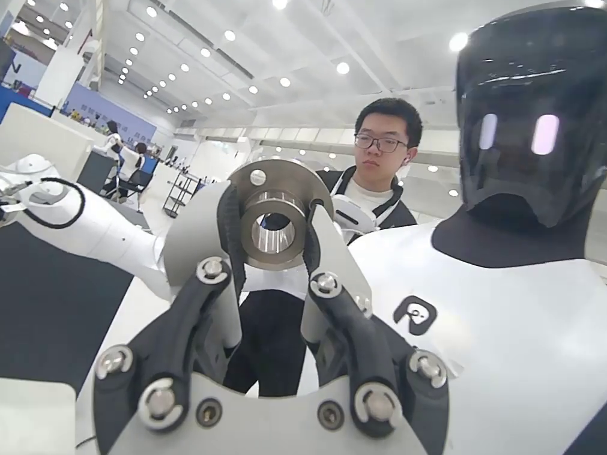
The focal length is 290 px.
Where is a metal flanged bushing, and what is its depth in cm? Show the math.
Location: (277, 186)
Endpoints: (274, 160), (295, 266)
Size in the image = √((295 - 274)² + (266 - 160)²) = 108 px
Actual size ≈ 5.2 cm
Distance from the camera = focal length × actual size / size in the image = 290 × 5.2 / 108 = 14.0 cm
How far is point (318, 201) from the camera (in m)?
0.131
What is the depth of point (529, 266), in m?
0.243
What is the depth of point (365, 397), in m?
0.061
